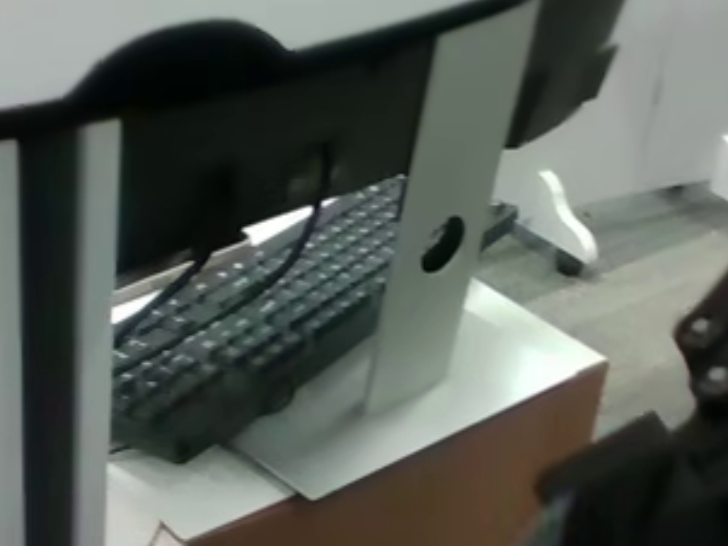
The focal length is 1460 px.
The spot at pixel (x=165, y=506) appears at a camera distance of 81.9 centimeters.
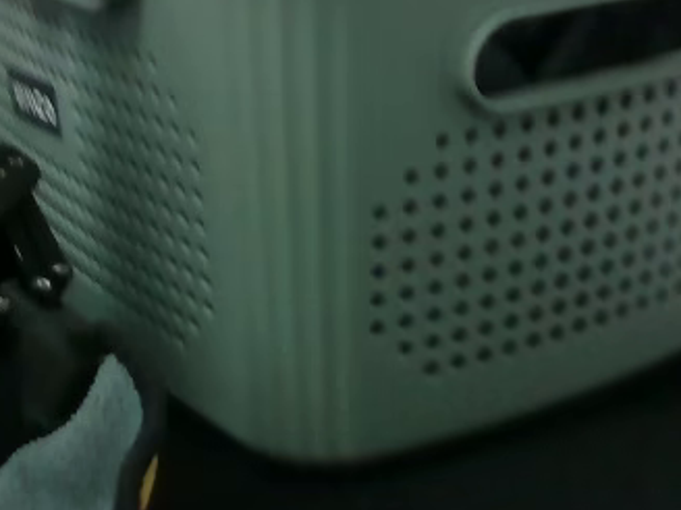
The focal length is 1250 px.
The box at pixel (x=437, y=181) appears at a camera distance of 38.4 centimeters.
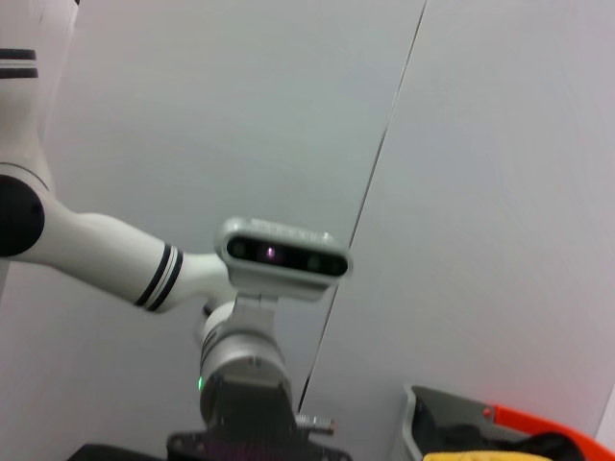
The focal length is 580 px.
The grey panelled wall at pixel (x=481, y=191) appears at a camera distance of 73.8 centimeters.
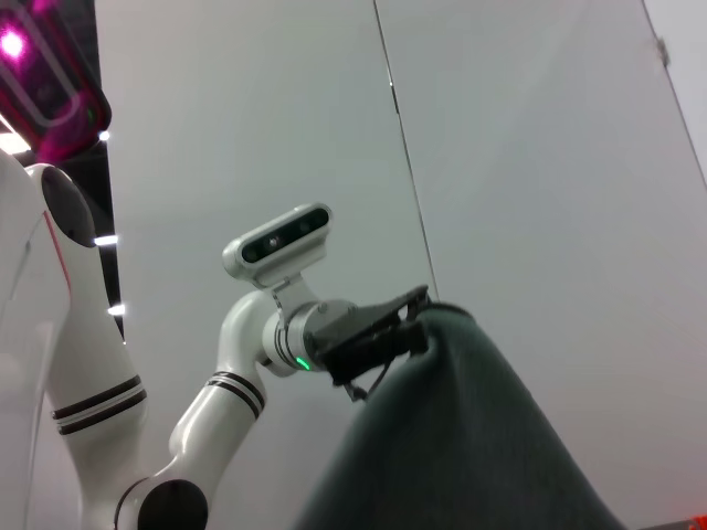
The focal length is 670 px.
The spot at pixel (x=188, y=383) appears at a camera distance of 80.9 centimeters.
